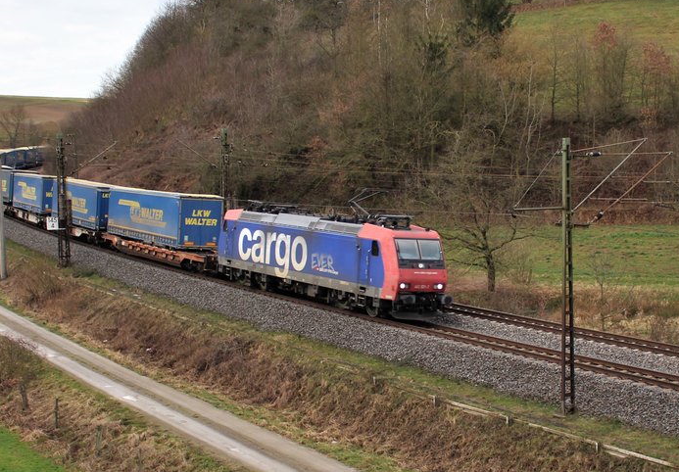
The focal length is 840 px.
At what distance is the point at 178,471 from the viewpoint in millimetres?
21675

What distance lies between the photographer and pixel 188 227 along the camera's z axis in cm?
4188

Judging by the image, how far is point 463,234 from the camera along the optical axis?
1731 inches

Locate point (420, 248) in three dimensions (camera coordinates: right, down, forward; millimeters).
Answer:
(2806, 412, 29291)

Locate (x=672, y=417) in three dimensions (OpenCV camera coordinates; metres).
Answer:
(7.89, 4.30, 20.34)

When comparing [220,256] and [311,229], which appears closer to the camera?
[311,229]

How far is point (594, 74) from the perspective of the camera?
63.3 m

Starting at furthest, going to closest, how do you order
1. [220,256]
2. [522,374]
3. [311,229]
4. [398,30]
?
[398,30], [220,256], [311,229], [522,374]

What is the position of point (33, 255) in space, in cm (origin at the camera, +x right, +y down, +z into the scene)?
(-1911, 118, 5233)

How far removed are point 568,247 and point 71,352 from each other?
20.9 meters

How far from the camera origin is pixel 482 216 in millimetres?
37271

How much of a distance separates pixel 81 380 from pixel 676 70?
50199 mm

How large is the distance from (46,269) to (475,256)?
74.4 ft

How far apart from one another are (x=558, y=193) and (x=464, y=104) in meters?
8.70

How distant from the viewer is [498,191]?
41.5m

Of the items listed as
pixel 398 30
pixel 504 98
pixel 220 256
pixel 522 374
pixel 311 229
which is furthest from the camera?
pixel 398 30

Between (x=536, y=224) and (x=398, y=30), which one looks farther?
(x=398, y=30)

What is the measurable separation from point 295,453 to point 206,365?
8.84 metres

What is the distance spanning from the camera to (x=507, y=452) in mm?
20774

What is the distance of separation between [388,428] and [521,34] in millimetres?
54527

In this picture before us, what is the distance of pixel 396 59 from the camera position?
5813 centimetres

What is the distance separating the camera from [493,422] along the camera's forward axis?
21.7 metres

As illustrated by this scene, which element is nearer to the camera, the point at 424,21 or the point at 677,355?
the point at 677,355
